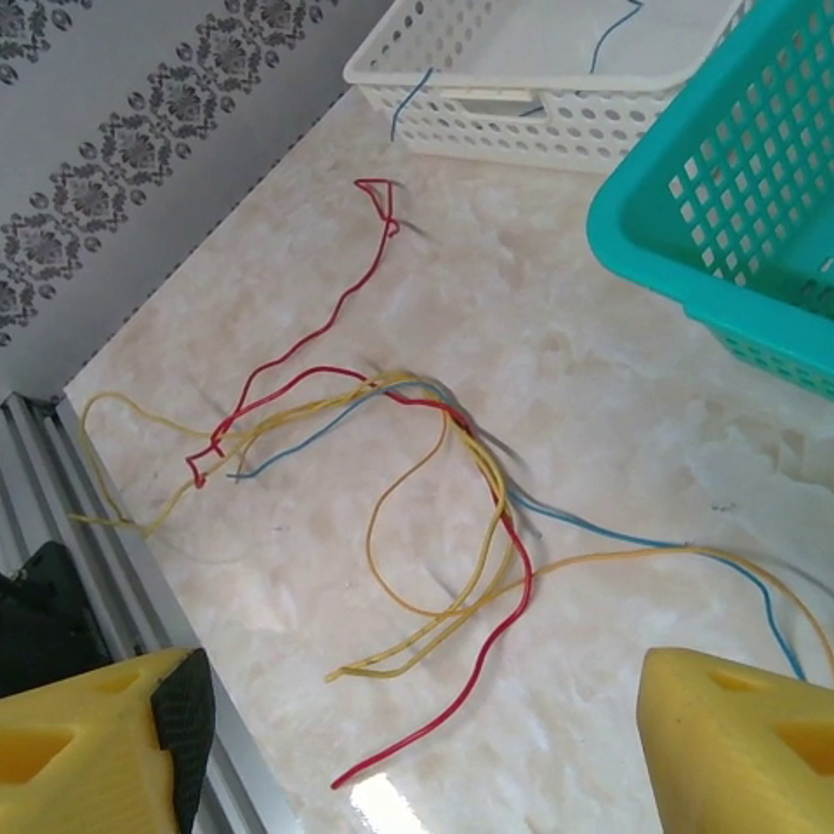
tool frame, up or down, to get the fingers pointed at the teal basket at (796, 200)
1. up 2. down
1
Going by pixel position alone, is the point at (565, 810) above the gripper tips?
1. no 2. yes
1
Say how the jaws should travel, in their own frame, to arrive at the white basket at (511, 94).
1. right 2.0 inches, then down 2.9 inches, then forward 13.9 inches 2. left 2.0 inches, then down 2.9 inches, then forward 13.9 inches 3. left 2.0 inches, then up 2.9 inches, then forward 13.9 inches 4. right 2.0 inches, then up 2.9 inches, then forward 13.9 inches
4
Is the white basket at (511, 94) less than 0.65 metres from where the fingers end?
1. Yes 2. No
1
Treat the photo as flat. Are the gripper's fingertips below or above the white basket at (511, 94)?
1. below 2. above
1
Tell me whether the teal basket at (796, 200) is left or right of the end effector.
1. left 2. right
2
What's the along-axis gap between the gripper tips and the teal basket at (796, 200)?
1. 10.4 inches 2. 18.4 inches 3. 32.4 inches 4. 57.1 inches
1
